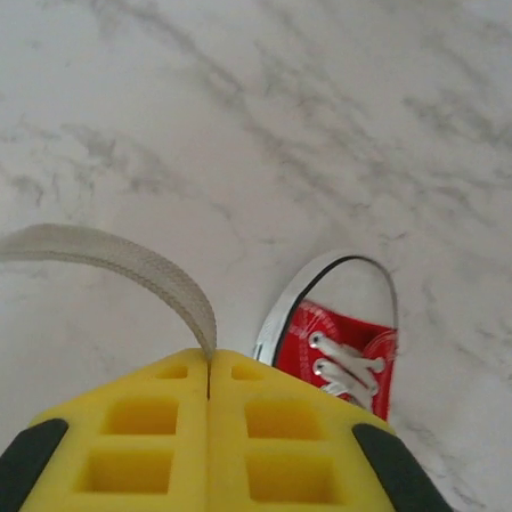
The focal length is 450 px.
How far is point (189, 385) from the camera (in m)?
0.07
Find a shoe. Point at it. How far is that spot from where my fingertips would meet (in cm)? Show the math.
Where the fingertips would meet: at (210, 375), depth ≈ 9.5 cm
Shoe: at (327, 334), depth ≈ 27.9 cm
Forward = object depth - fingertip depth = 27.9 - 9.5 = 18.4 cm
Right of the fingertips ≈ 7.5 cm
Down from the fingertips ≈ 3.2 cm
Straight-line distance = sqrt(forward^2 + right^2 + down^2) = sqrt(18.4^2 + 7.5^2 + 3.2^2) = 20.1 cm
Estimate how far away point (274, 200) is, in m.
0.34
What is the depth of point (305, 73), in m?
0.39
